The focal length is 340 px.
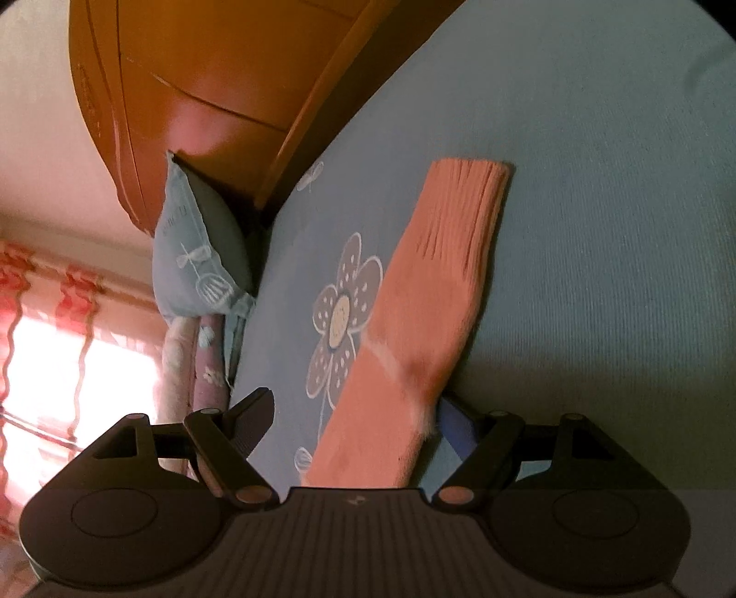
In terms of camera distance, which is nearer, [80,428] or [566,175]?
[566,175]

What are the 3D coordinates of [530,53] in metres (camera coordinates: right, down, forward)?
(0.104, -0.157, 0.139)

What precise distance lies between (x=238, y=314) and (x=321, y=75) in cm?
54.9

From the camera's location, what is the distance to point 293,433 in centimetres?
33.9

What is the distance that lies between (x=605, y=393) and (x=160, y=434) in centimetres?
13.5

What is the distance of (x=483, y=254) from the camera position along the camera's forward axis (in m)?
0.151

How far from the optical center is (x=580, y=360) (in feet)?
0.325

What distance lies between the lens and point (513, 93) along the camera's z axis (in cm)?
15.0

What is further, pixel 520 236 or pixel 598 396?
pixel 520 236

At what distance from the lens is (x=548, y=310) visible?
117 millimetres

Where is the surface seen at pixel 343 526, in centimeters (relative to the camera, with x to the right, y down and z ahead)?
(-0.2, 3.5, 5.0)

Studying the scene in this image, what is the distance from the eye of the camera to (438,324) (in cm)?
16.6

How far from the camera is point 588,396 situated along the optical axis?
0.304 feet

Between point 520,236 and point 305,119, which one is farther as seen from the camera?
point 305,119

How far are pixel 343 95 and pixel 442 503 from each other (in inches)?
17.92

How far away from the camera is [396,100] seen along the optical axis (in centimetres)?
29.9

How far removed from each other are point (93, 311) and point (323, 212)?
2208mm
